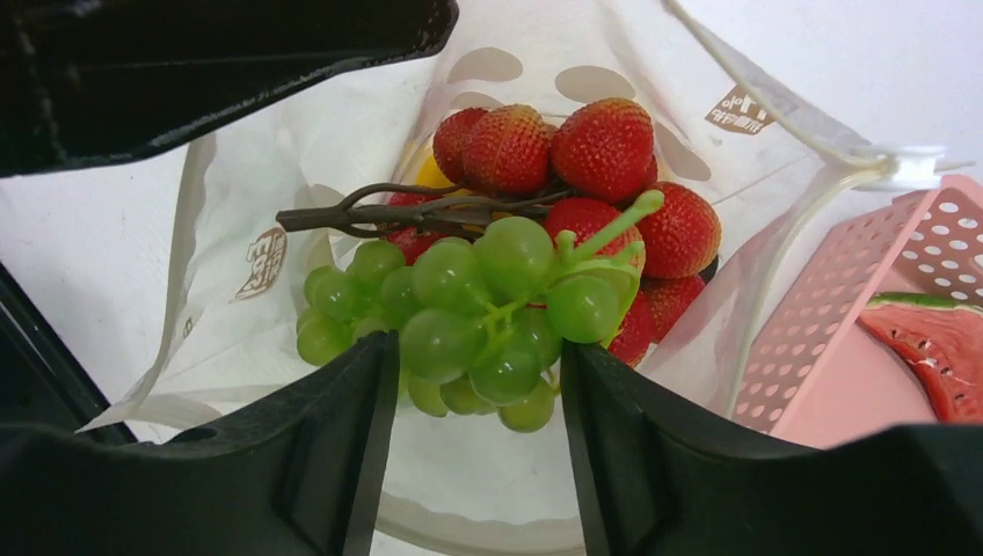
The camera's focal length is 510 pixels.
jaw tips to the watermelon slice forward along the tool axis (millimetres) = 107
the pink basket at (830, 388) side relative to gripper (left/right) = right
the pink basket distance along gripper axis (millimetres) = 81
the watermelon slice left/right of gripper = right
